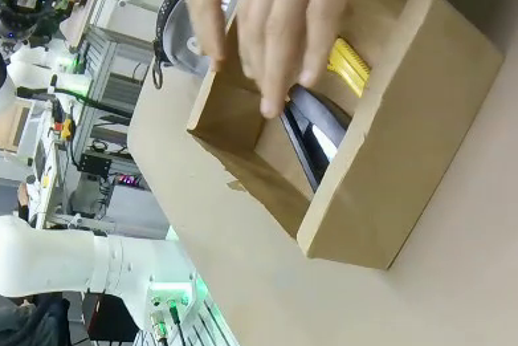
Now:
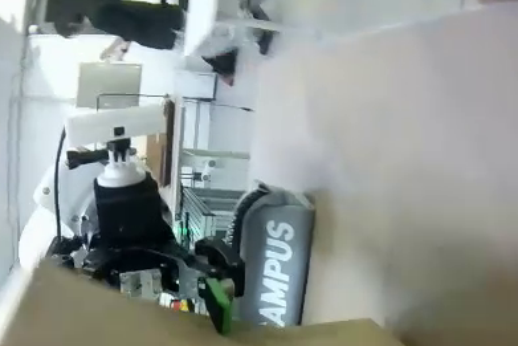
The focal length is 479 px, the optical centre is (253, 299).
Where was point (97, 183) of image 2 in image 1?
out of view
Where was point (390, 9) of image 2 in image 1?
out of view
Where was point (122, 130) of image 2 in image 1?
out of view
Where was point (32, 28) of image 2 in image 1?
out of view
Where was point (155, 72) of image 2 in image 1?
out of view
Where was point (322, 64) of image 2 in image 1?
out of view
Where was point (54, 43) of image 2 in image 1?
out of view
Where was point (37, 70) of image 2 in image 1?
out of view
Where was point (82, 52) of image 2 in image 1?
out of view
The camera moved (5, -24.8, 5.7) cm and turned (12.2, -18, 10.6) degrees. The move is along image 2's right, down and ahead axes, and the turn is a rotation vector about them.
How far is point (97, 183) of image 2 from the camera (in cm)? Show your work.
Match in image 1: out of view, so can't triangulate
Depth ≈ 36.5 cm
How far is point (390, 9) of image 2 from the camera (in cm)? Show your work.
Match in image 1: out of view, so can't triangulate
Depth ≈ 167.8 cm
